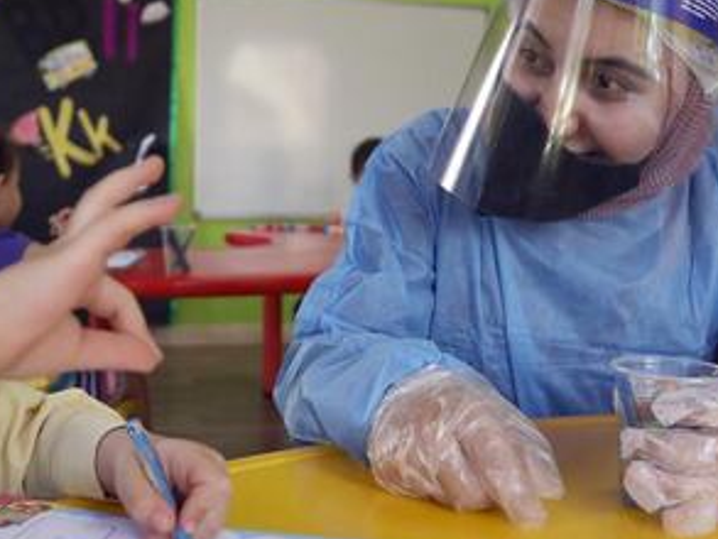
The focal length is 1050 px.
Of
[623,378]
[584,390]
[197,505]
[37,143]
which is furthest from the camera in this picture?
[37,143]

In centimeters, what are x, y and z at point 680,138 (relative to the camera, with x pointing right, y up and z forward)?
(32, 13, 106)

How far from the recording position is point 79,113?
4.20m

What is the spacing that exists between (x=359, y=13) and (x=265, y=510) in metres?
4.00

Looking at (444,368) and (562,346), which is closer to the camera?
(444,368)

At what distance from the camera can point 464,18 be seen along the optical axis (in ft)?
15.3

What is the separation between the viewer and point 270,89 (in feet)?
14.6

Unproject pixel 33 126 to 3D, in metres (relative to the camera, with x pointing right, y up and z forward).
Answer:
(-1.29, 0.56, 4.15)

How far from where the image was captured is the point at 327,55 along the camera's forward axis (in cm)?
451

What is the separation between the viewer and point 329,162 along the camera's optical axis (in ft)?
15.0

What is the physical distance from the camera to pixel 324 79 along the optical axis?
452 centimetres

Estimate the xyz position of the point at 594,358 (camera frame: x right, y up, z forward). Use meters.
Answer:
(0.26, -0.10, 1.17)

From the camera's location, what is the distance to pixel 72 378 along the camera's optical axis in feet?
7.23

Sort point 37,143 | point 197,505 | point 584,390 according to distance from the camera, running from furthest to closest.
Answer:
point 37,143
point 584,390
point 197,505

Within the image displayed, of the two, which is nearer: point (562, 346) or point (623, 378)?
point (623, 378)

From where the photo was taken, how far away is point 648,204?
1.15 meters

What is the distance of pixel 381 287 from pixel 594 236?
0.24 m

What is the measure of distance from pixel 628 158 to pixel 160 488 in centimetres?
60

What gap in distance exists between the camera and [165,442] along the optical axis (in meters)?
0.74

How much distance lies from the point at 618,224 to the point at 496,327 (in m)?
0.17

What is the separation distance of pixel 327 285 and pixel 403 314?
9cm

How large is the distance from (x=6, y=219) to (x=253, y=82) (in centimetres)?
194
